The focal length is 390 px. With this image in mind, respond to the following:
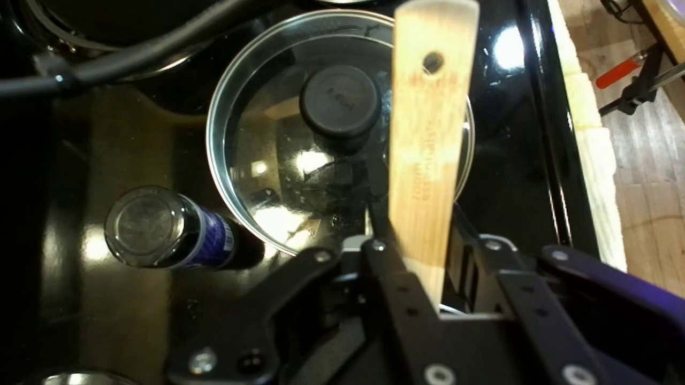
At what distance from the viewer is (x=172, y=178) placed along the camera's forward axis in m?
0.331

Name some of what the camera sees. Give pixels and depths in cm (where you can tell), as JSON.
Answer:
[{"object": "pale wooden handle", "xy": [431, 138], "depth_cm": 13.8}, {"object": "glass lid", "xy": [316, 171]}]

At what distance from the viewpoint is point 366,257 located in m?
0.122

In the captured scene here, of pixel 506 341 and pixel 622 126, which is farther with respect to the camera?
pixel 622 126

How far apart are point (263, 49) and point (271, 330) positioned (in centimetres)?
28.7

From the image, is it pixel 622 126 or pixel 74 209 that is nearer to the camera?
pixel 74 209

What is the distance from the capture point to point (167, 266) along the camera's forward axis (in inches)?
8.47

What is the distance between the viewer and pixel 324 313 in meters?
0.118

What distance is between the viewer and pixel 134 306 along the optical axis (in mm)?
311

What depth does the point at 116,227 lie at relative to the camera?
8.16 inches

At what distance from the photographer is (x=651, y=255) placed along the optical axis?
4.179 feet

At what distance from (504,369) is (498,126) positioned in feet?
0.984

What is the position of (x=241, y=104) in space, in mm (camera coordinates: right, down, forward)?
(-88, -76, 334)

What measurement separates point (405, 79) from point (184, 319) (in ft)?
0.878

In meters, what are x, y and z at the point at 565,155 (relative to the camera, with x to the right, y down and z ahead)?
(0.188, -0.032, 0.336)

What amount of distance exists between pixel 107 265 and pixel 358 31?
283 millimetres

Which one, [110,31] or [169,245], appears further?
[110,31]

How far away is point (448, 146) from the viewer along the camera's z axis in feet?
0.452
